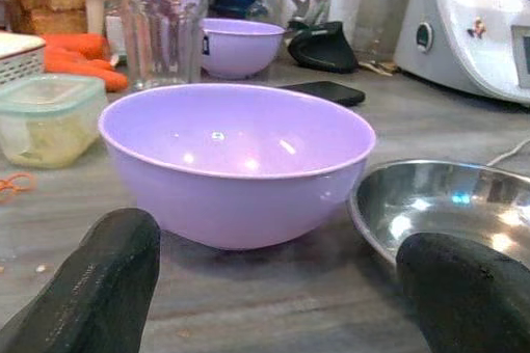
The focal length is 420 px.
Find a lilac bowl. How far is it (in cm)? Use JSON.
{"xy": [238, 166], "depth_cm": 27.0}
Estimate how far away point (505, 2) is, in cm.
53.5
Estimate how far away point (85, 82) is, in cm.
32.8
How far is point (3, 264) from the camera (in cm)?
20.2
